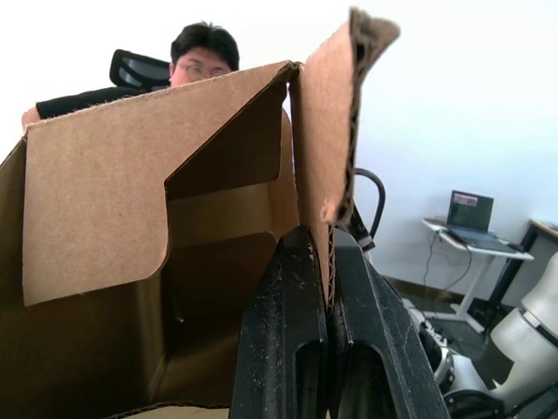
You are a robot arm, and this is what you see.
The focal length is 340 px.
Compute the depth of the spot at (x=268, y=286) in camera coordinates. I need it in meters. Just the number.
0.069

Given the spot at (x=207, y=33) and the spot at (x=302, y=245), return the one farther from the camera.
spot at (x=207, y=33)

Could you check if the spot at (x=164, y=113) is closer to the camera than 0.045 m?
no

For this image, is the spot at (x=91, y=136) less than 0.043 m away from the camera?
no

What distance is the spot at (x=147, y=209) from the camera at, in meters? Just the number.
0.080

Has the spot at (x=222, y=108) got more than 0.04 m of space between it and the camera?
yes

